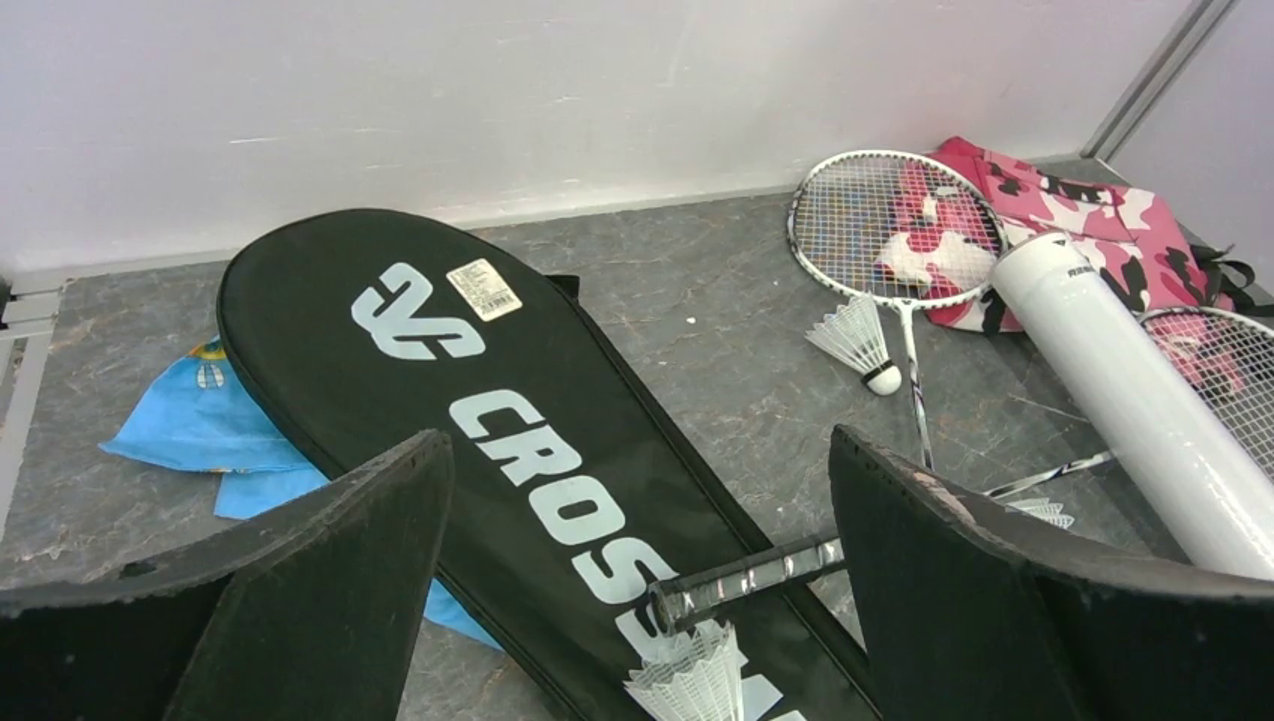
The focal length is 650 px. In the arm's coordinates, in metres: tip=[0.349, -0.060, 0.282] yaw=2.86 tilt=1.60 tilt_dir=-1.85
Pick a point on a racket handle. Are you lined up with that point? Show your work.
Racket handle: pixel (753, 579)
Going straight down, the gripper lands: below the image
Error right in the image ≈ 0.085 m
Error up in the image ≈ 0.065 m
Image right, in the arm's axes = (cos(yaw), sin(yaw)) = (cos(2.86), sin(2.86)) = (-0.961, 0.278)
Image up, in the arm's axes = (-sin(yaw), cos(yaw)) = (-0.278, -0.961)
Move = error right · image right + error up · image up = 0.085 · (-0.961, 0.278) + 0.065 · (-0.278, -0.961) = (-0.100, -0.039) m
Target = tip + move = (0.349, -0.060) + (-0.100, -0.039) = (0.249, -0.099) m
Distance to move = √((-0.100)² + (-0.039)²) = 0.107 m
Lined up (within 0.02 m)? 0.107 ≥ 0.02, so no
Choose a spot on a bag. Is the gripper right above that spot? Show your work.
Bag: pixel (496, 392)
Going straight down, the gripper lands: below the image
Error right in the image ≈ -0.077 m
Error up in the image ≈ 0.191 m
Image right, in the arm's axes = (cos(yaw), sin(yaw)) = (cos(2.86), sin(2.86)) = (-0.961, 0.278)
Image up, in the arm's axes = (-sin(yaw), cos(yaw)) = (-0.278, -0.961)
Move = error right · image right + error up · image up = -0.077 · (-0.961, 0.278) + 0.191 · (-0.278, -0.961) = (0.021, -0.205) m
Target = tip + move = (0.349, -0.060) + (0.021, -0.205) = (0.370, -0.265) m
Distance to move = √(0.021² + (-0.205)²) = 0.206 m
Lined up (within 0.02 m)? 0.206 ≥ 0.02, so no
